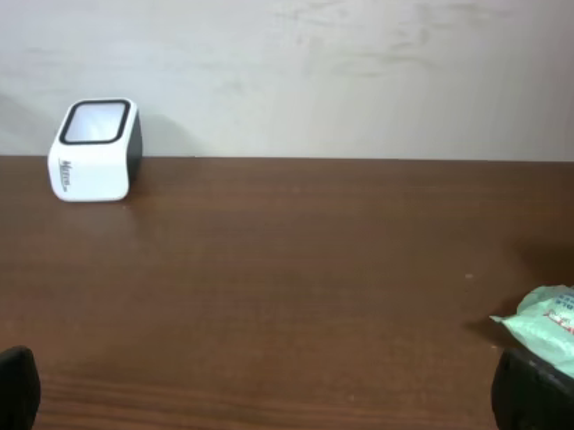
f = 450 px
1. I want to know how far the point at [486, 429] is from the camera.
approximately 27.7 centimeters
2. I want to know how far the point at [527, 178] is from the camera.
approximately 57.6 centimeters
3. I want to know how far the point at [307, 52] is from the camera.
approximately 56.2 centimeters
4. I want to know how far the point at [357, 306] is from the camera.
approximately 37.0 centimeters
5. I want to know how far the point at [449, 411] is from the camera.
approximately 28.7 centimeters
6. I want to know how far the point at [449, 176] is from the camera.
approximately 58.3 centimeters
